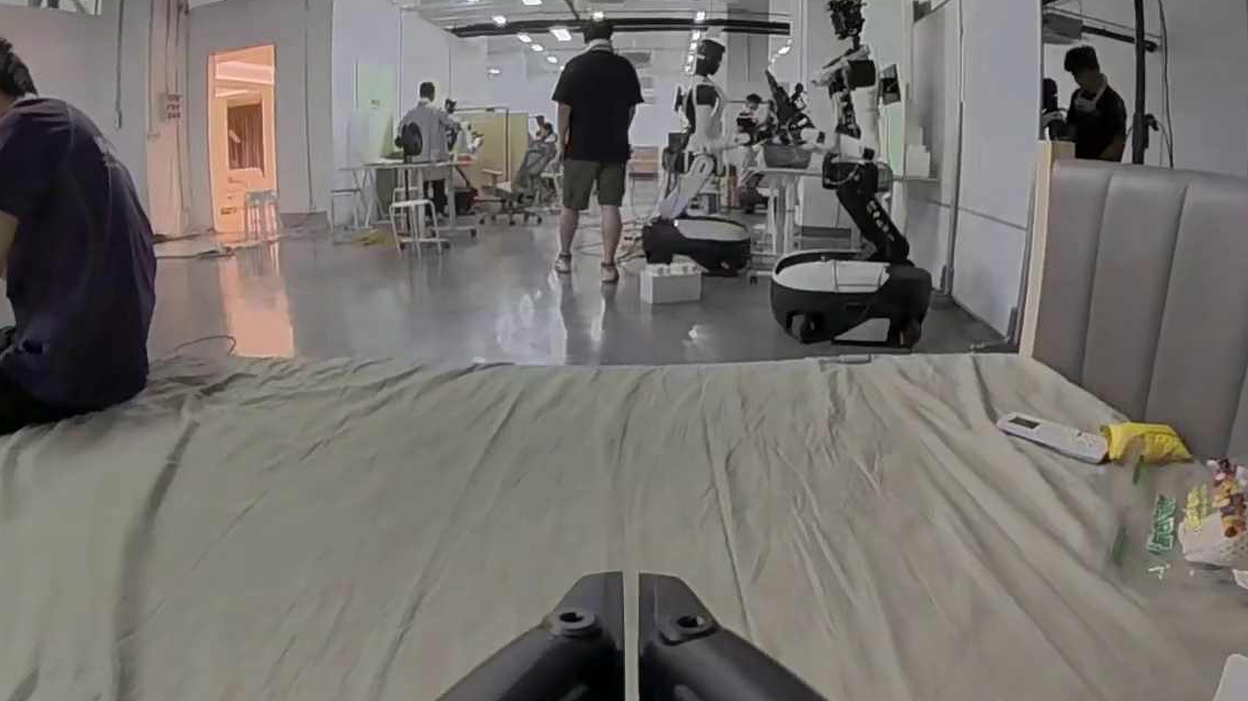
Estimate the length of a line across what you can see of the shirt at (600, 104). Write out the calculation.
Real size: about 52.7 cm
Edge pixels: (553, 94), (633, 111)
Size in pixels = sqrt((633 - 553)^2 + (111 - 94)^2) = 82 px
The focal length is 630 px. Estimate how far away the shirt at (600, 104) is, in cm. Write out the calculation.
Depth = focal length * real size / size in pixels = 630 * 52.7 / 82 = 404.9 cm
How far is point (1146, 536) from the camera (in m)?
0.450
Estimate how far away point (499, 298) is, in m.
3.759
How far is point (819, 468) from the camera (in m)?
0.659
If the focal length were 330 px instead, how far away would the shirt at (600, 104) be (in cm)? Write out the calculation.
Depth = focal length * real size / size in pixels = 330 * 52.7 / 82 = 212.1 cm
